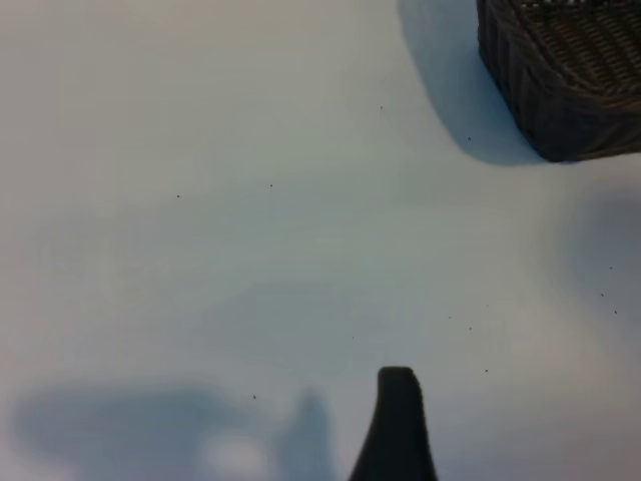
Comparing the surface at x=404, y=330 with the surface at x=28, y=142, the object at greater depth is the surface at x=28, y=142.
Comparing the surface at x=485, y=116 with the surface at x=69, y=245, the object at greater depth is the surface at x=485, y=116.
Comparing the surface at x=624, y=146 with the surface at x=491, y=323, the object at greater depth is the surface at x=624, y=146.
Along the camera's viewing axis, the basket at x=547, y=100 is 29.1 centimeters out.
